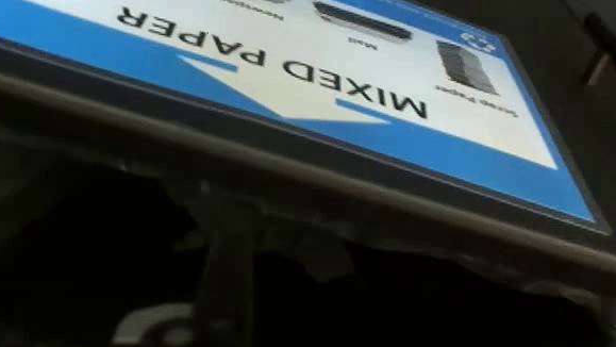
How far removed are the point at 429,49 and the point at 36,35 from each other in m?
0.222

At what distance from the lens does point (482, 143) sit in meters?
0.356

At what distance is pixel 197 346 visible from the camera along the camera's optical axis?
0.114 meters

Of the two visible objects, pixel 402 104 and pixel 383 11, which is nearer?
pixel 402 104

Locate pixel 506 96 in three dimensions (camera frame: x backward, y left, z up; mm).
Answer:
(-417, -107, 42)

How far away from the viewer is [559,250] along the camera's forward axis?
1.018 ft

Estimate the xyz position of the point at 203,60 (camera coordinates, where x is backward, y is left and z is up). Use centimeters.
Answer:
(-33.2, 4.4, 4.8)

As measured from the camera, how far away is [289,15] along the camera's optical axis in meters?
0.412

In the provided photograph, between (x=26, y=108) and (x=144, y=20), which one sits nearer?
(x=26, y=108)

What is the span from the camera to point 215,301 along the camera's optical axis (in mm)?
128

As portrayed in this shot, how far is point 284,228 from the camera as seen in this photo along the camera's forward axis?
0.325 meters

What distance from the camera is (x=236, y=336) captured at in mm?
125

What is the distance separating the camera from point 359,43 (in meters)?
0.410

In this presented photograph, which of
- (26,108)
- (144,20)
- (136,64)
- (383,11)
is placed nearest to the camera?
(26,108)

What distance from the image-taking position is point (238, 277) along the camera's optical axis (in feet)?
0.446

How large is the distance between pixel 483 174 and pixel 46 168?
203 millimetres

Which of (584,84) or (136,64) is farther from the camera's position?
(584,84)

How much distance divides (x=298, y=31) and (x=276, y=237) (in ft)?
0.394

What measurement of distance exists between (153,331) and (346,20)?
33.6 centimetres

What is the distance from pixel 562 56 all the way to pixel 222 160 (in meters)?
0.316

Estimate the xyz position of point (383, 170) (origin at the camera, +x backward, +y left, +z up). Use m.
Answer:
(-0.307, -0.030, 0.001)

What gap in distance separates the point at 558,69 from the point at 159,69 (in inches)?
11.18

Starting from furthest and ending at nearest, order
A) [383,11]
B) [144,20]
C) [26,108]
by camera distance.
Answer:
1. [383,11]
2. [144,20]
3. [26,108]
